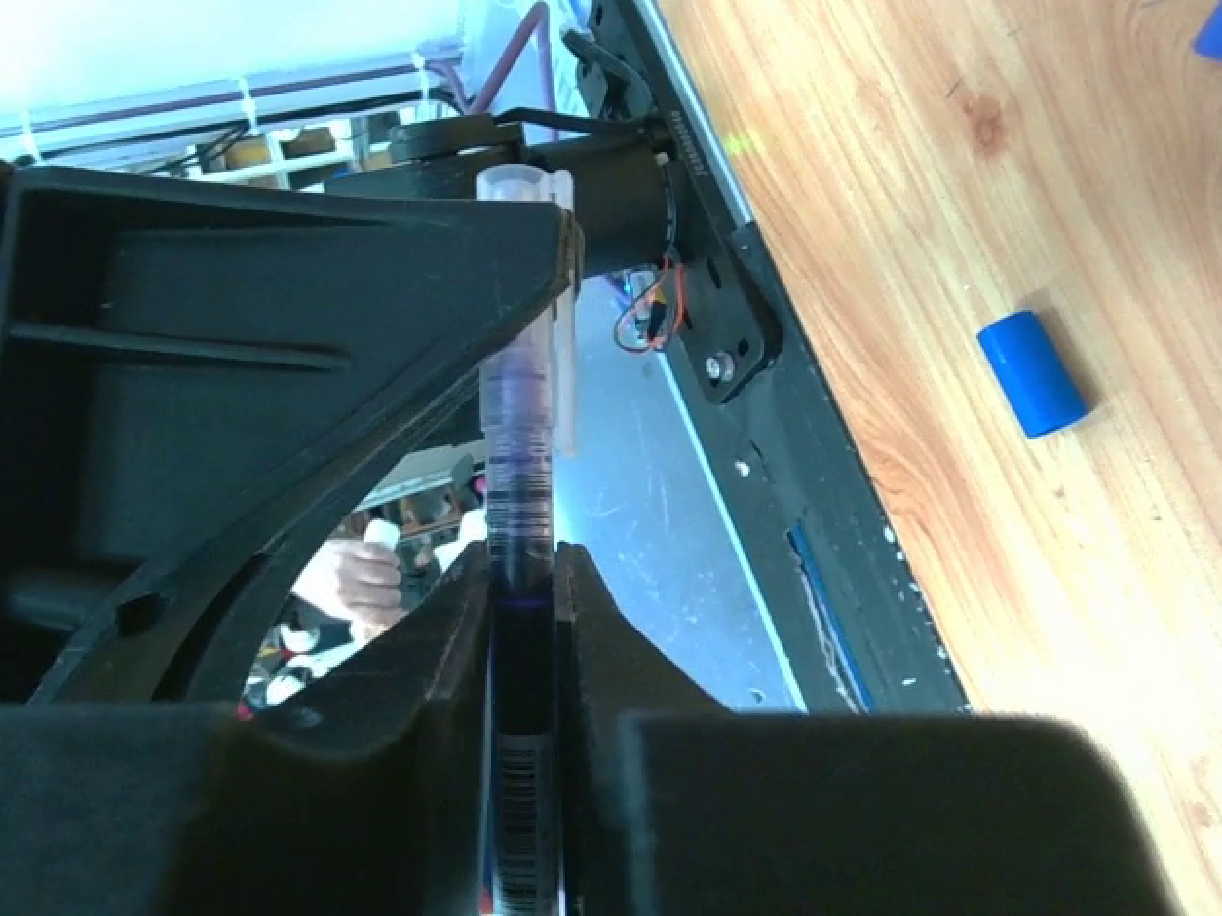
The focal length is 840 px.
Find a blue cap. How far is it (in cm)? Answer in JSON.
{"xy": [1024, 359], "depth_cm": 21.4}
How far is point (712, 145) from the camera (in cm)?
35.3
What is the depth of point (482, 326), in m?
0.119
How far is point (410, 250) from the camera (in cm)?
12.1
